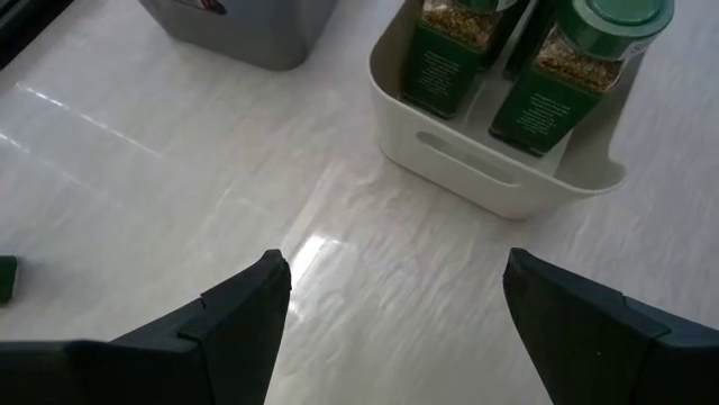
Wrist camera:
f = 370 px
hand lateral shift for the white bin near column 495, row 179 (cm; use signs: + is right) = 6.2
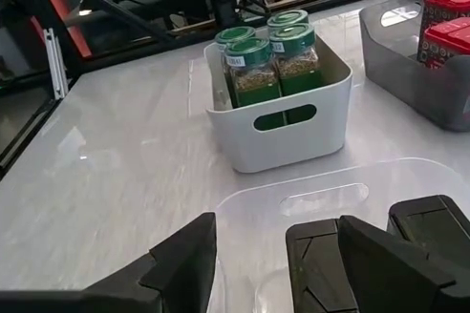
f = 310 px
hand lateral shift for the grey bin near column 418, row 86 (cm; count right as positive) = 17.1
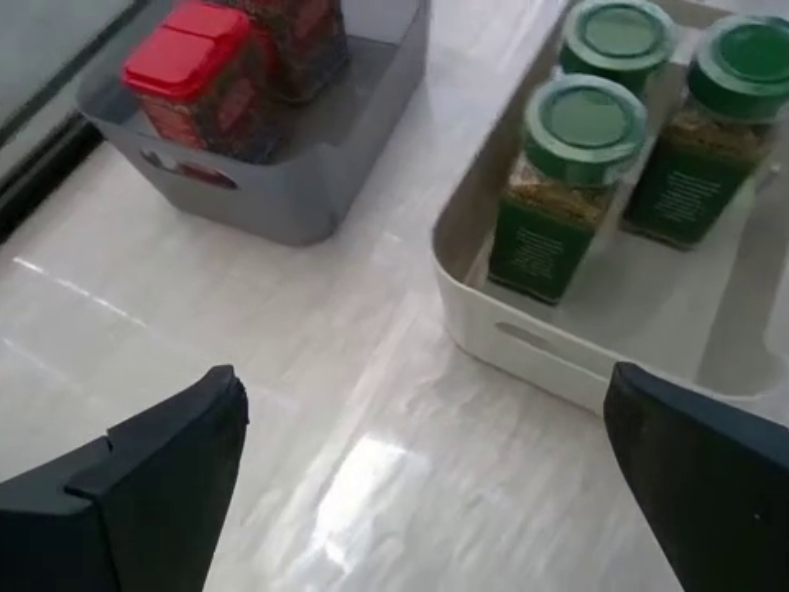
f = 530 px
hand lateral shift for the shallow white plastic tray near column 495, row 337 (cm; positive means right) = 4.1
